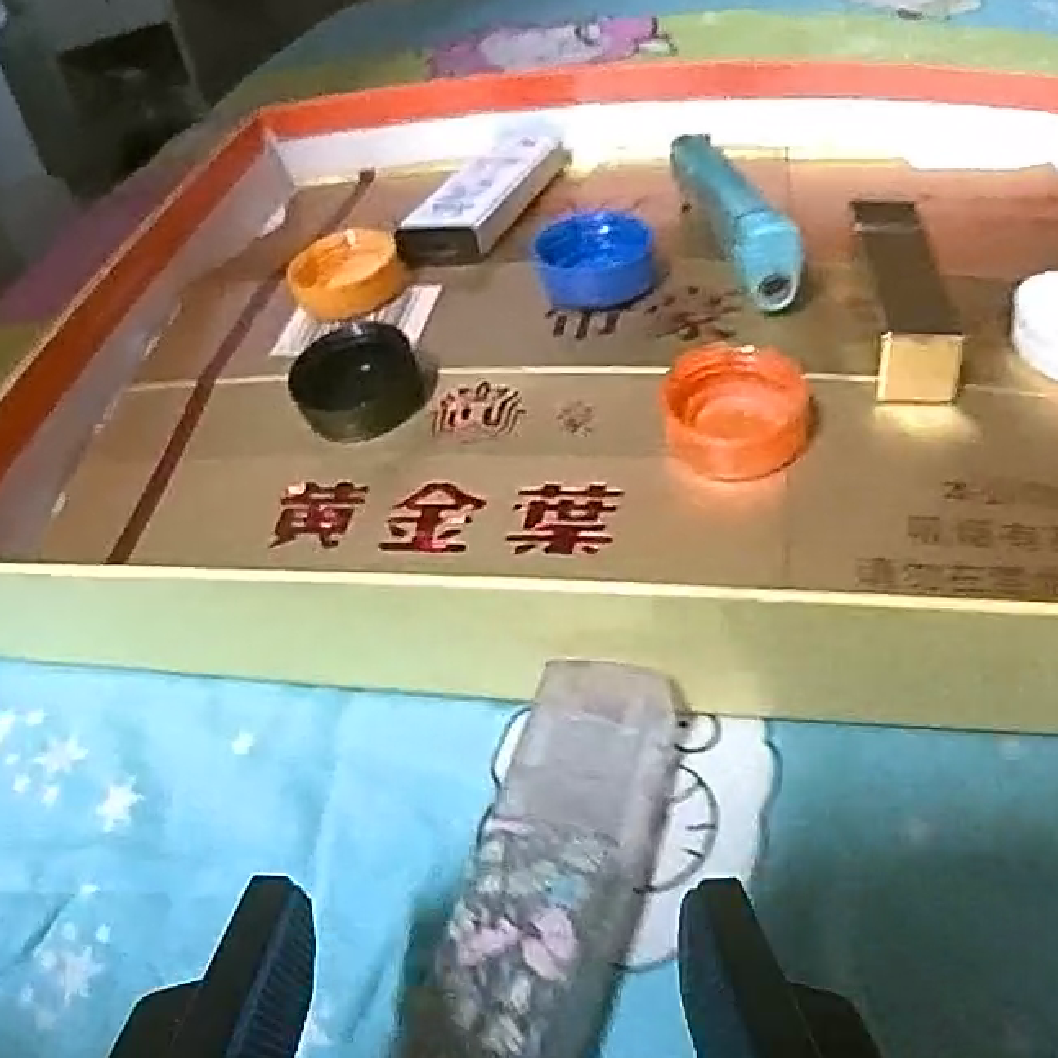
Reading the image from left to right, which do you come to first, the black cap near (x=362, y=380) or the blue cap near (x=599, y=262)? The black cap
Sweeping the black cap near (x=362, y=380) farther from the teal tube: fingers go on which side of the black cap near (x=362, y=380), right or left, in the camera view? Right
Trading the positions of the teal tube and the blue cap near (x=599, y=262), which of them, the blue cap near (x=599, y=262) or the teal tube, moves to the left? The teal tube
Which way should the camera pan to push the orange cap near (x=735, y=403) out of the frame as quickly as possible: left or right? Left
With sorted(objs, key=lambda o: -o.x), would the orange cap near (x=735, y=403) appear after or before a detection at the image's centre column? Before
